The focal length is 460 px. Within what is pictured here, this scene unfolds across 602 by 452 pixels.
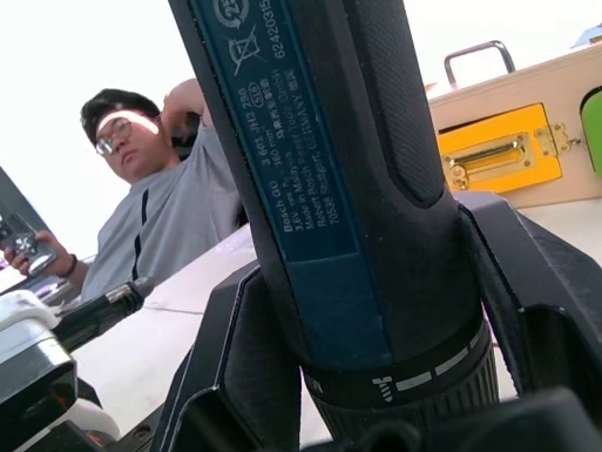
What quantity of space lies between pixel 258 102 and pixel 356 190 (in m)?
0.018

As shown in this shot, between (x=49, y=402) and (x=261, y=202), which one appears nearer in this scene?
(x=261, y=202)

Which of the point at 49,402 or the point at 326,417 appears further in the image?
the point at 49,402

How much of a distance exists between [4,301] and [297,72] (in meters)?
0.143

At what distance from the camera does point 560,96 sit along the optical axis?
14.92 inches

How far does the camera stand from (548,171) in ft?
1.344

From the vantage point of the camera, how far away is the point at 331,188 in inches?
2.54

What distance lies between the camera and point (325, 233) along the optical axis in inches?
2.64

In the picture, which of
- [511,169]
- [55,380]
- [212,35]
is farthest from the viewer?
[511,169]

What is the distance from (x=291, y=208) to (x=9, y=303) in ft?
0.420

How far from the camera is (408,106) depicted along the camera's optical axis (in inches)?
2.60

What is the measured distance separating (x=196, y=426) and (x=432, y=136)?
5.4 cm

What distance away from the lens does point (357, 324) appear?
0.233 feet

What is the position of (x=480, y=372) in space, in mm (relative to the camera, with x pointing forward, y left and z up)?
(80, -32, -26)

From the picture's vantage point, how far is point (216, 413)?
0.064 meters

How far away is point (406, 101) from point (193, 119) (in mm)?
1021

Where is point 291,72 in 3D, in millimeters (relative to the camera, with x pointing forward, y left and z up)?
(61, 1, 20)

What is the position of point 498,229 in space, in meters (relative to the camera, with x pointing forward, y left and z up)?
(0.071, -0.031, -0.001)

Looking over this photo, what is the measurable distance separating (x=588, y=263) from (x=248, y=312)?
0.052m

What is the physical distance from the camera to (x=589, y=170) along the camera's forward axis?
0.391 meters

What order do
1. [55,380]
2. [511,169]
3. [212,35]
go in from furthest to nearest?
1. [511,169]
2. [55,380]
3. [212,35]

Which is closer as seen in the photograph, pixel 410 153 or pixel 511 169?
pixel 410 153

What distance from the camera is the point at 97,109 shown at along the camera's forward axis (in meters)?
1.042
